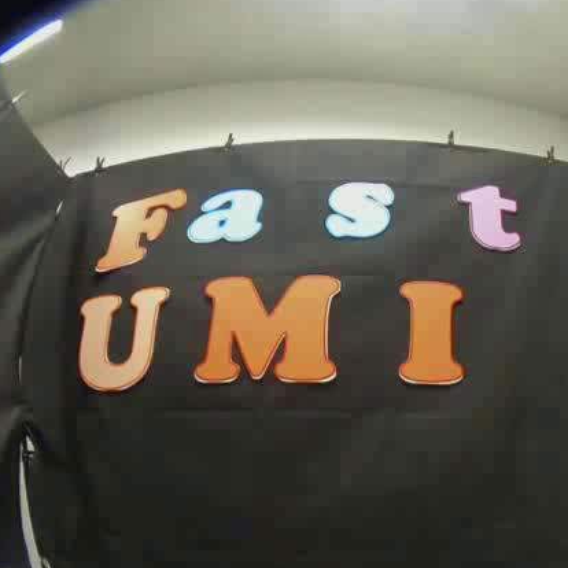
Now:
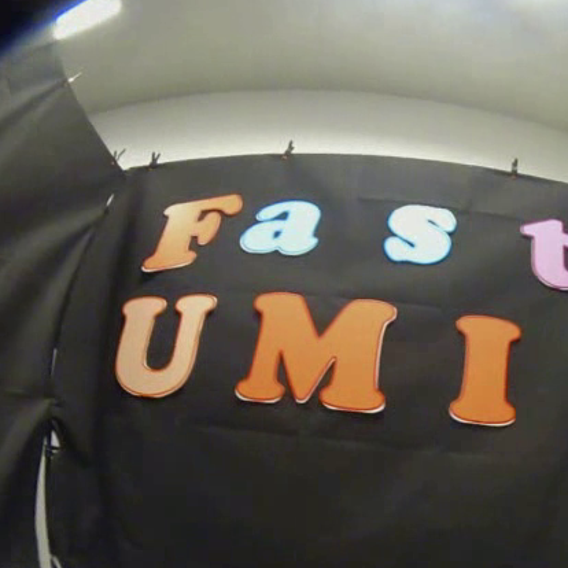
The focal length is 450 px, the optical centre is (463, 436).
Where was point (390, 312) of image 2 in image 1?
[334, 285]
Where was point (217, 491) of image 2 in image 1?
[187, 473]
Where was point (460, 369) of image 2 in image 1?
[406, 333]
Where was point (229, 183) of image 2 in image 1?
[173, 179]
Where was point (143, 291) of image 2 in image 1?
[98, 290]
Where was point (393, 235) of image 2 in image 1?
[333, 213]
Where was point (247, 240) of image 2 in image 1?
[194, 231]
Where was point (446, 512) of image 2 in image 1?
[406, 472]
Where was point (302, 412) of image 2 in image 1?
[259, 388]
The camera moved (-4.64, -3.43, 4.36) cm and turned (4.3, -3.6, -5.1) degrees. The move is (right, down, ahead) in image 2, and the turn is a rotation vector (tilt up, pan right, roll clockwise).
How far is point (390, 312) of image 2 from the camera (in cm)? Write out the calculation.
Same point in image 1: (334, 285)
Lens distortion: too large to triangulate
Depth ≈ 114.9 cm
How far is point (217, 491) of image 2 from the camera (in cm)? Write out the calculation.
Same point in image 1: (187, 473)
Lens distortion: too large to triangulate
Depth ≈ 103.3 cm
